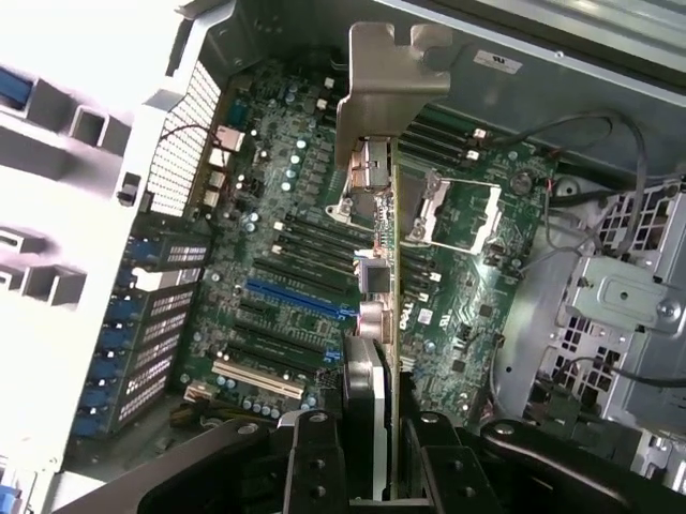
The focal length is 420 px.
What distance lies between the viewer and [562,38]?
0.243 meters

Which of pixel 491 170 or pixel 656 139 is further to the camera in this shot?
pixel 491 170

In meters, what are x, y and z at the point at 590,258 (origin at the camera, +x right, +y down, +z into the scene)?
(0.189, -0.003, 0.319)

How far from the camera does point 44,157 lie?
0.379 metres

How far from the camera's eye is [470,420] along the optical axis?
40.2 cm

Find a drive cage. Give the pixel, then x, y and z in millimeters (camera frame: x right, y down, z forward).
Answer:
(627, 311), at (220, 38, 322)

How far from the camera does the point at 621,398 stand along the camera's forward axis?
1.070 ft

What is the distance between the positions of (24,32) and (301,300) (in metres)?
0.380

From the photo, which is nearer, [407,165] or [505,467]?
[505,467]

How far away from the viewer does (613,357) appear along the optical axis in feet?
1.103

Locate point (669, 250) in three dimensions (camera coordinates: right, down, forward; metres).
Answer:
(0.256, -0.010, 0.326)

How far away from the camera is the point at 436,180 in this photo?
39.1 cm

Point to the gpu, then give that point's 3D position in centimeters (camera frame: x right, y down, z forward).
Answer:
(391, 311), at (1.6, 1.6, 13.9)

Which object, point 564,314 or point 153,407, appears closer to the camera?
point 153,407

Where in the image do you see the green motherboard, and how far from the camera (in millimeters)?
[269,214], 394 millimeters

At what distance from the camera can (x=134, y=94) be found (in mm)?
413

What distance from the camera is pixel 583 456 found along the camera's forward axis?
0.089 metres

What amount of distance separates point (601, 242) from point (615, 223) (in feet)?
0.070

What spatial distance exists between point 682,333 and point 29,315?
58.8cm

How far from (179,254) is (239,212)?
88 mm
